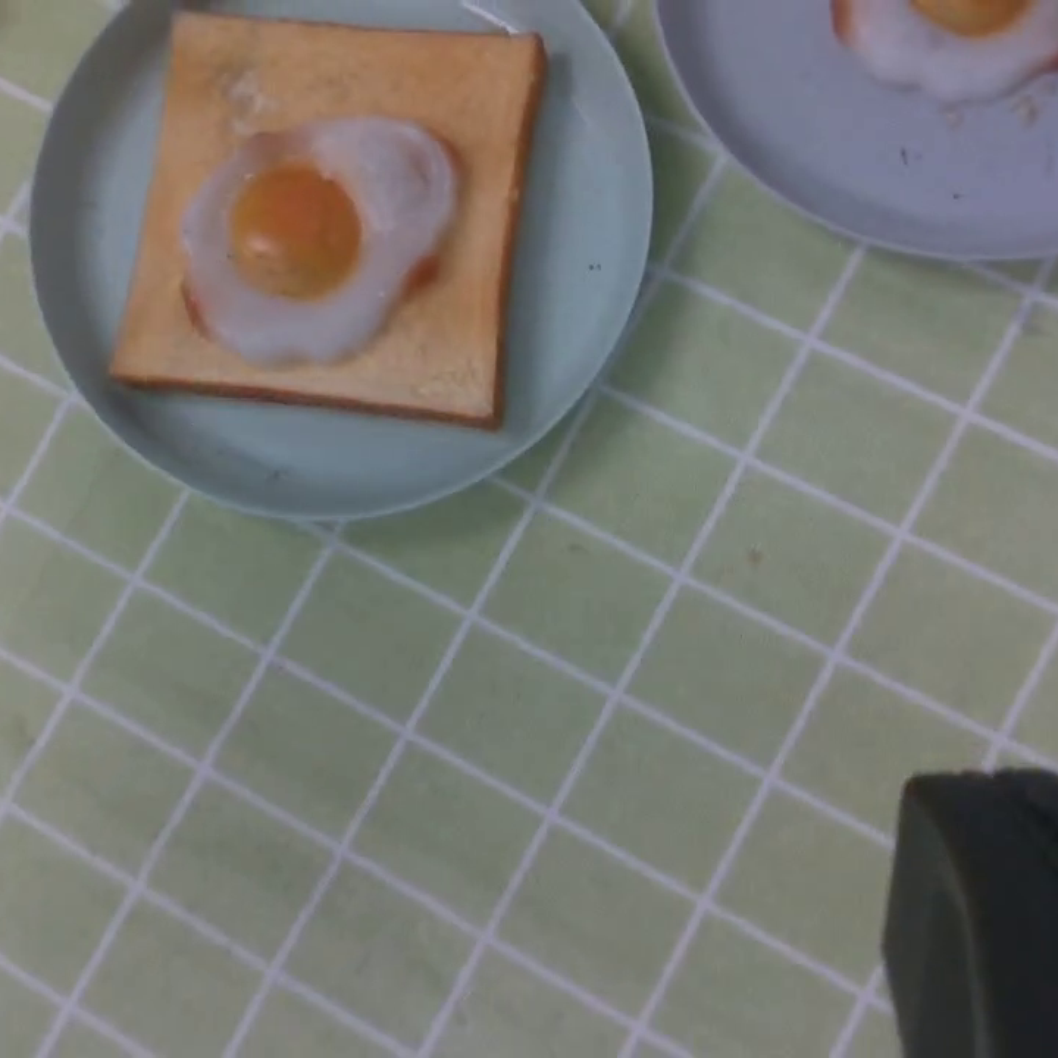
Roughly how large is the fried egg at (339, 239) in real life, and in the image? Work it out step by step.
Actual span ~ 7.7 cm
Opposite edges: (184, 247), (444, 234)
Span in the image = sqrt((444 - 184)**2 + (247 - 234)**2) = 260 px
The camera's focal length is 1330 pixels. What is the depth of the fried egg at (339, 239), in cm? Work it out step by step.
Distance = focal length * actual span / span in the image = 1330 * 7.7 / 260 = 39.4 cm
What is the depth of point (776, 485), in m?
0.384
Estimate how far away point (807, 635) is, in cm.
37.7
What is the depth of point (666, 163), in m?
0.401
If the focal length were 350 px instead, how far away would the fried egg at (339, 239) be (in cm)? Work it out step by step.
Distance = focal length * actual span / span in the image = 350 * 7.7 / 260 = 10.4 cm
